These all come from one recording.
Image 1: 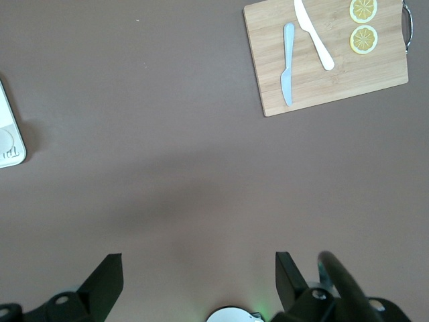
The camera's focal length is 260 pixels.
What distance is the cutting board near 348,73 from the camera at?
23.0 inches
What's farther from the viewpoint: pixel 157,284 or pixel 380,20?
Pixel 157,284
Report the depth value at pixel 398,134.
24.3 inches
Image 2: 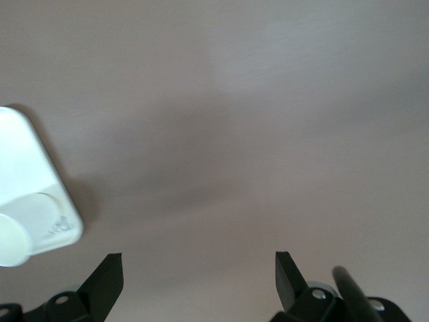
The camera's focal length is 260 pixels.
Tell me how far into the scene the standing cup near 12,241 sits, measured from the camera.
12.3 inches
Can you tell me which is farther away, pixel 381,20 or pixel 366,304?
Pixel 381,20
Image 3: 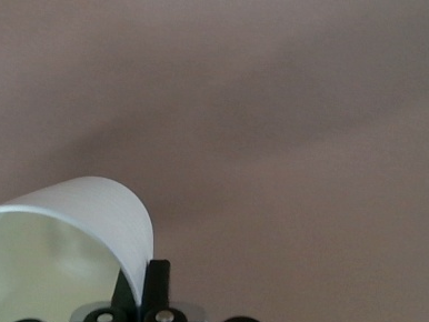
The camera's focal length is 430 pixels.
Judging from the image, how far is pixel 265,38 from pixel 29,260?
7.8 inches
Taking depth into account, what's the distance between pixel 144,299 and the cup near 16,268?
3.0 inches
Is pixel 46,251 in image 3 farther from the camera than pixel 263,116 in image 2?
No
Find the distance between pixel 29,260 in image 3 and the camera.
7.3 inches
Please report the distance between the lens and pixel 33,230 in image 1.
26.1 inches
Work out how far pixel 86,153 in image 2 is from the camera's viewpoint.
14.7 inches
